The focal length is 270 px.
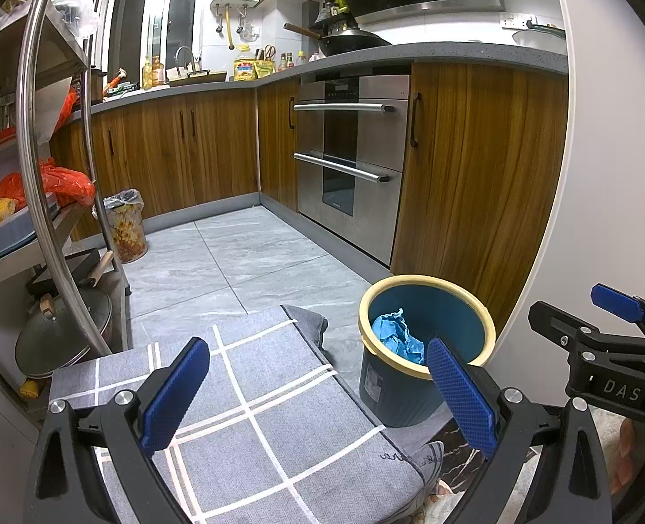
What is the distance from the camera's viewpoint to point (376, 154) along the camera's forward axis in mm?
776

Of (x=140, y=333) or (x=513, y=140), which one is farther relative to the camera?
(x=140, y=333)

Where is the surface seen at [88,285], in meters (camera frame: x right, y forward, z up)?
(-0.646, 0.541, -0.062)

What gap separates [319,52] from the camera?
151.4cm

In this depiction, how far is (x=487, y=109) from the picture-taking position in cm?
44.3

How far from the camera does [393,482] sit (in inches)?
9.24

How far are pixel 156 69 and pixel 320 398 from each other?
2.175 m

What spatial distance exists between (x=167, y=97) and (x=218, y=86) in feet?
0.926

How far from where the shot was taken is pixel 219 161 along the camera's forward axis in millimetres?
1404

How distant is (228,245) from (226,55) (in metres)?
1.508

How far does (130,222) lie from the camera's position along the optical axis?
3.318 feet

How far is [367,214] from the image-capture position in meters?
0.895

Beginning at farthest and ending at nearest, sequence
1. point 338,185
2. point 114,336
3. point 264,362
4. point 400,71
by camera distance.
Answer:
point 338,185
point 400,71
point 114,336
point 264,362

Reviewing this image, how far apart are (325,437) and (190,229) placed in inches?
54.40

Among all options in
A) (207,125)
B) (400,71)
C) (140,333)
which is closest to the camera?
(400,71)

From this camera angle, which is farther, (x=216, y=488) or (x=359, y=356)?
(x=359, y=356)

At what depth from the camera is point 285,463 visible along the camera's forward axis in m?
0.259

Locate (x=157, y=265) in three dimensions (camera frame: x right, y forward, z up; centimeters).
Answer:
(-73.8, 106.1, -1.4)

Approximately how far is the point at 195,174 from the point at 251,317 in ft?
3.954

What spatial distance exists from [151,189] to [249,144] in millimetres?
619

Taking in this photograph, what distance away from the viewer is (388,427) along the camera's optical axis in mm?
512

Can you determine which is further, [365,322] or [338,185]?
[338,185]

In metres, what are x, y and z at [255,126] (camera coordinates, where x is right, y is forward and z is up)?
(-0.390, 1.423, 0.798)
